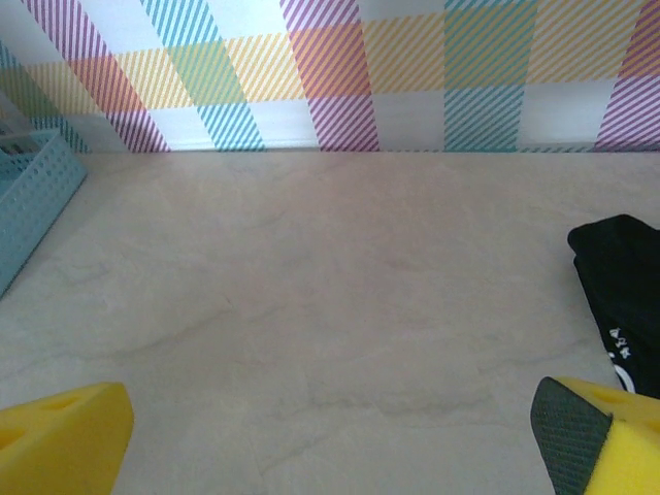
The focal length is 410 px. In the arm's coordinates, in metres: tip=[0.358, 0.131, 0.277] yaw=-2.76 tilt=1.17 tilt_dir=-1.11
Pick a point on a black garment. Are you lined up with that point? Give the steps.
Black garment: at (617, 284)
Going straight down, the gripper lands: below the image
Error right in the image ≈ 0.195 m
Error up in the image ≈ 0.156 m
Image right, in the arm's axes = (cos(yaw), sin(yaw)) = (cos(-2.76), sin(-2.76)) = (-0.928, -0.372)
Image up, in the arm's axes = (-sin(yaw), cos(yaw)) = (0.372, -0.928)
Move = error right × image right + error up × image up = 0.195 × (-0.928, -0.372) + 0.156 × (0.372, -0.928) = (-0.123, -0.217) m
New position = tip + move = (0.358, 0.131) + (-0.123, -0.217) = (0.235, -0.086) m
Distance to move = √((-0.123)² + (-0.217)²) = 0.249 m
Lined up (within 0.02 m)? 0.249 ≥ 0.02, so no
